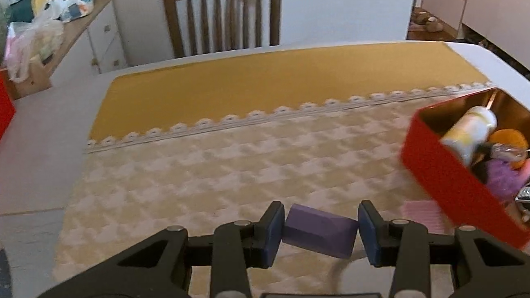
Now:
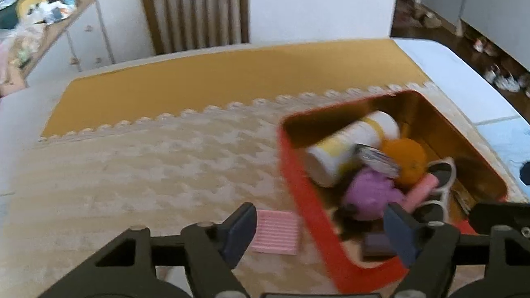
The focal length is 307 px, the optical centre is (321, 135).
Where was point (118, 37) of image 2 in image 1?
[135, 39]
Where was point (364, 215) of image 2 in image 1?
[498, 195]
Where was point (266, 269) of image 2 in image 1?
hidden
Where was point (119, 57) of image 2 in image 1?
[135, 60]
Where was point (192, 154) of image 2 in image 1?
[305, 152]
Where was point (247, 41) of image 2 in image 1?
[277, 43]
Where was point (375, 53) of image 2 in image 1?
[436, 55]
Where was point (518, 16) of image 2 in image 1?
[520, 19]
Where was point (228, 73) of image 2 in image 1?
[309, 70]
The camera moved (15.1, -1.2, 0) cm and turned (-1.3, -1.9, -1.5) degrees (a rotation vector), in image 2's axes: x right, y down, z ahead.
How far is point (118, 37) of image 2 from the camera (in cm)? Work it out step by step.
Match in image 1: (135, 39)
Lens distortion: too large to triangulate
Estimated depth ≈ 101.1 cm
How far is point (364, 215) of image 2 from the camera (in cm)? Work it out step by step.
Match in image 1: (498, 195)
Lens distortion: too large to triangulate
Estimated depth ≈ 26.9 cm
